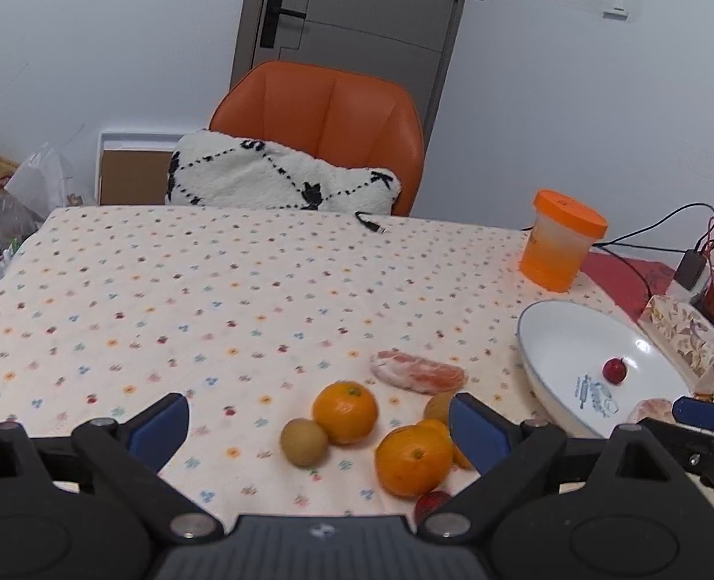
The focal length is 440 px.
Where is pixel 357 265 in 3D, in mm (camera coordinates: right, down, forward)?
(1, -26, 453)

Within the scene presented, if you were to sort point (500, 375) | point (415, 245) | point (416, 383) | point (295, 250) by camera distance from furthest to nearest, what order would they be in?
point (415, 245)
point (295, 250)
point (500, 375)
point (416, 383)

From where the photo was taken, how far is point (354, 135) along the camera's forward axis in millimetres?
942

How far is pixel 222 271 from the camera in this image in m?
0.38

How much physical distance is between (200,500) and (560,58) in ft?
4.80

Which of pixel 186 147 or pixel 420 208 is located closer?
pixel 186 147

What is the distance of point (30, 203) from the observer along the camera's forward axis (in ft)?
3.85

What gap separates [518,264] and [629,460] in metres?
0.51

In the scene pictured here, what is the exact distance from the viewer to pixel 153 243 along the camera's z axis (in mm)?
398

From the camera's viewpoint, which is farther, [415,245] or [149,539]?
[415,245]

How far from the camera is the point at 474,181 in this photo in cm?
159.2

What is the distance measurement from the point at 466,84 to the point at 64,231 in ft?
5.36

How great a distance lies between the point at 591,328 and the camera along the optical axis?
15.85 inches

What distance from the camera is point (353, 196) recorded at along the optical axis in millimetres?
864

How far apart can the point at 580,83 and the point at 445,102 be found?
0.75 meters

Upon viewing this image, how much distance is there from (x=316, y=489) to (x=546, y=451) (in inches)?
6.74

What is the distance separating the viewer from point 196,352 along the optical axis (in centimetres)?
28.9

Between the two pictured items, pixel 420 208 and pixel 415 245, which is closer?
pixel 415 245

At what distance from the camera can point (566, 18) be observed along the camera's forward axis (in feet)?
3.52

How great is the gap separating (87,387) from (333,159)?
82.7 centimetres

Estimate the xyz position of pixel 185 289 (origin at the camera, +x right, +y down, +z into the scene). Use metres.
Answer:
(-0.145, -0.001, 0.348)

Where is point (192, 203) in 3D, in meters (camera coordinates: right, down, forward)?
(-0.321, -0.172, 0.801)

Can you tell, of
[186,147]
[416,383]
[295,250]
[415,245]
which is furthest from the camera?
[186,147]
